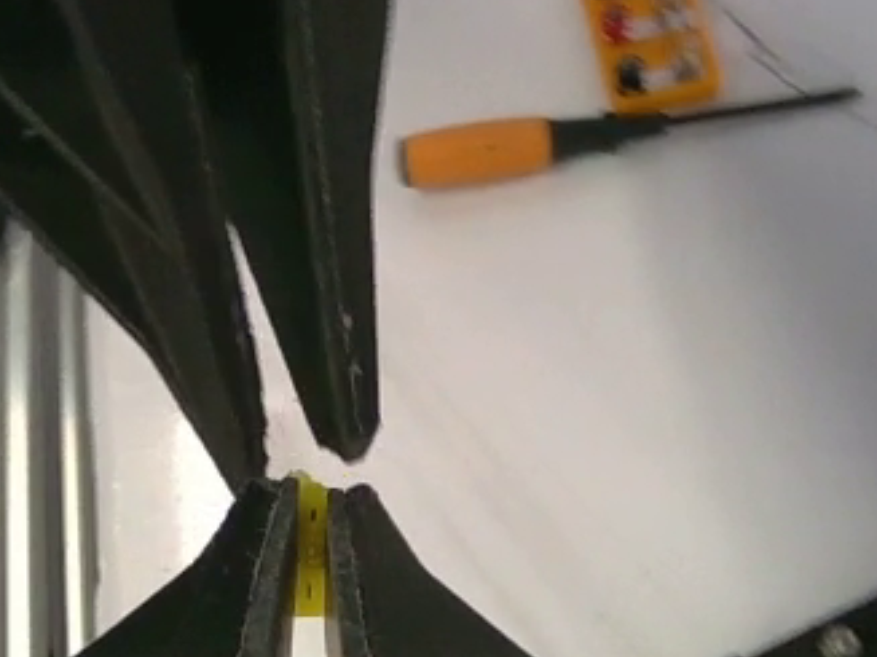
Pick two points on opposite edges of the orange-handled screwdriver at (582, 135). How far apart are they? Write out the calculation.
Real size: about 16.1 cm
Opposite edges: (402, 166), (857, 90)
Apparent size = sqrt((857 - 402)^2 + (166 - 90)^2) = 461 px
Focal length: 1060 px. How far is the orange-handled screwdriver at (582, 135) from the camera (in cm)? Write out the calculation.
Depth = focal length * real size / apparent size = 1060 * 16.1 / 461 = 37.0 cm
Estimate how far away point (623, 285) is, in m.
0.37
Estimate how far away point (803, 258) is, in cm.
35.1
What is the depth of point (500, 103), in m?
0.41
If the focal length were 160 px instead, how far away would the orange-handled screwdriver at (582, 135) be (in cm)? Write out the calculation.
Depth = focal length * real size / apparent size = 160 * 16.1 / 461 = 5.6 cm
